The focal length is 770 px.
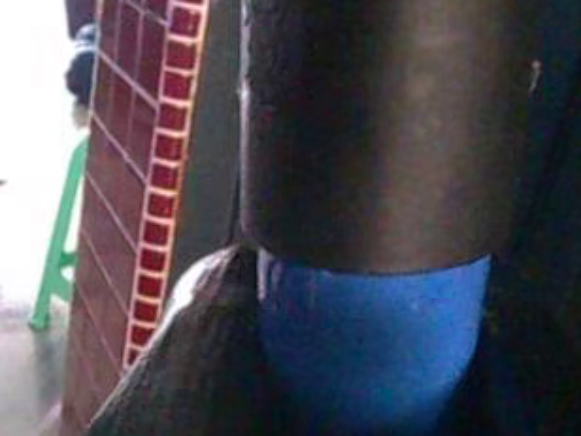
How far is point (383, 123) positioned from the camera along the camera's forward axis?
0.057 m

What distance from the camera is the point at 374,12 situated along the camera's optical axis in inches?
2.21

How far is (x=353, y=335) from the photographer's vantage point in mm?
63

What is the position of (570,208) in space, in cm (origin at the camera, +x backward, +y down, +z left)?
(-45.2, -0.5, -16.4)

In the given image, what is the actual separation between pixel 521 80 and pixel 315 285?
0.023m

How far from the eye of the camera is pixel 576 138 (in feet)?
1.455

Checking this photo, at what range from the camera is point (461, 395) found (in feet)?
0.223

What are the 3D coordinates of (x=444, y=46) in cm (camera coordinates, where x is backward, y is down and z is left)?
(-5.7, -1.3, -1.1)

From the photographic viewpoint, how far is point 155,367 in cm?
6.8

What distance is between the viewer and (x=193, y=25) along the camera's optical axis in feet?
1.362

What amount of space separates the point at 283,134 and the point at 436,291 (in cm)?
1.7

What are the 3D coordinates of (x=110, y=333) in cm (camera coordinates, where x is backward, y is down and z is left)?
(-54.0, 8.2, 12.8)

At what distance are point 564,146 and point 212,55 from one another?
0.208 m

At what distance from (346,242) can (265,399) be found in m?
0.017

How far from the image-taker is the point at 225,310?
0.072 meters

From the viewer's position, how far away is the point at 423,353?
0.064 m

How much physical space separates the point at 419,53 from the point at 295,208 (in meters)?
0.015
